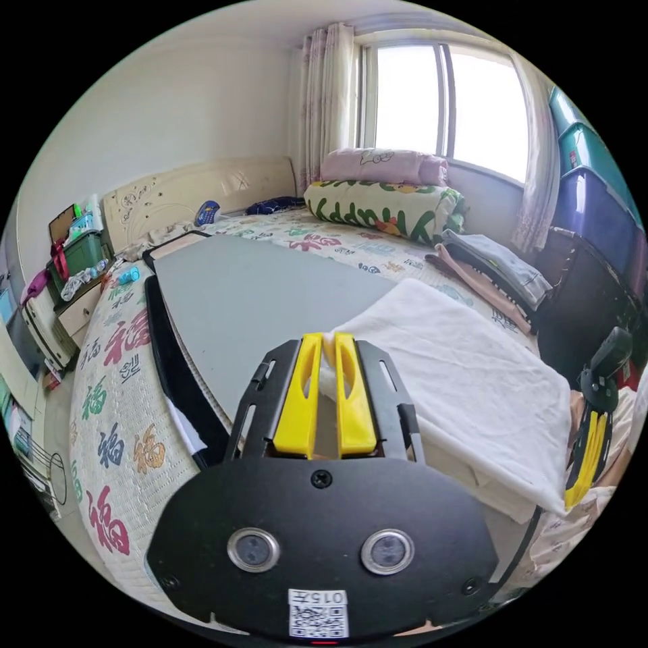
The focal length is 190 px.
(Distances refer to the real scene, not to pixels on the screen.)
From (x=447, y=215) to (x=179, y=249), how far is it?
2.380 meters

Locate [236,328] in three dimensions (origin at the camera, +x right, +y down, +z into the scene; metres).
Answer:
(-0.280, -0.001, 0.555)

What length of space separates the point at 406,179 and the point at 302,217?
130.3 centimetres

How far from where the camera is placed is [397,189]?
1362 mm

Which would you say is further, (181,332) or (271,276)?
(271,276)

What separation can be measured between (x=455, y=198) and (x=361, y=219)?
0.892m

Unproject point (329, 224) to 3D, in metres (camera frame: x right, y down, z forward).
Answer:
(0.029, -1.078, 1.798)

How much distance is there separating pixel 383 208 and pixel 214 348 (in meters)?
1.691

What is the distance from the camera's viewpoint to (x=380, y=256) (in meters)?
1.083

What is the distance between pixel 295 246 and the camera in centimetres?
115.7

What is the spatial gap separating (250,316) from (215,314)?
145mm

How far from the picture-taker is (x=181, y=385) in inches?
15.57

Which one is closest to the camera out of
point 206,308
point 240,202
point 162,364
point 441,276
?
point 162,364

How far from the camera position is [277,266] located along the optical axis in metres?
0.905

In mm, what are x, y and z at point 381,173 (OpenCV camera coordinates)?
(532, -1495, 1416)

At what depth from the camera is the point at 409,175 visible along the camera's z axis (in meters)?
1.276

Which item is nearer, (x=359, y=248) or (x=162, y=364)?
(x=162, y=364)

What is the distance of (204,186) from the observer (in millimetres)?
2050

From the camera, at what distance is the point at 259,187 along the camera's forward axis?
2623 millimetres

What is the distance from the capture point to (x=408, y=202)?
4.286ft

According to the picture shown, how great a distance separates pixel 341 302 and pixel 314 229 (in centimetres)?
122.9

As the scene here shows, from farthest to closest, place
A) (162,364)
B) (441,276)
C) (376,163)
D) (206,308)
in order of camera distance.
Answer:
1. (376,163)
2. (441,276)
3. (206,308)
4. (162,364)

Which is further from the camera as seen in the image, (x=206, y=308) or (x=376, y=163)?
(x=376, y=163)
